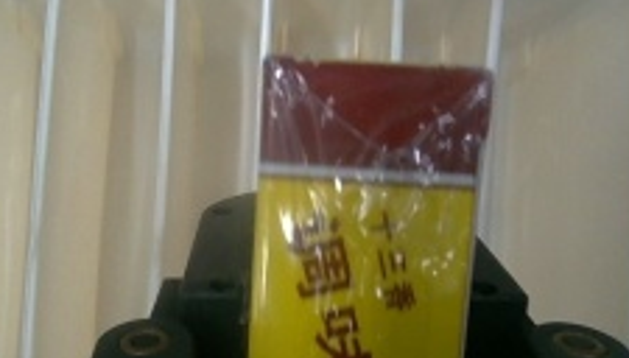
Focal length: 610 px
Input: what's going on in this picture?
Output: a shiny, plastic-wrapped yellow and dark red box with chinese characters sits in front of a black gripper, with pale vertical bars behind it.
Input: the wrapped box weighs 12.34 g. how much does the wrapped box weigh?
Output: the wrapped box weighs 12.34 g.
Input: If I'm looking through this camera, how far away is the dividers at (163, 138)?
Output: 0.185 meters
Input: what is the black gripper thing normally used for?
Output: it's normally used for grabbing and holding objects.
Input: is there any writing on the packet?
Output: yes, there are dark characters printed on its front.
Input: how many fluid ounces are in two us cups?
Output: there are 16 us fluid ounces in two us cups.
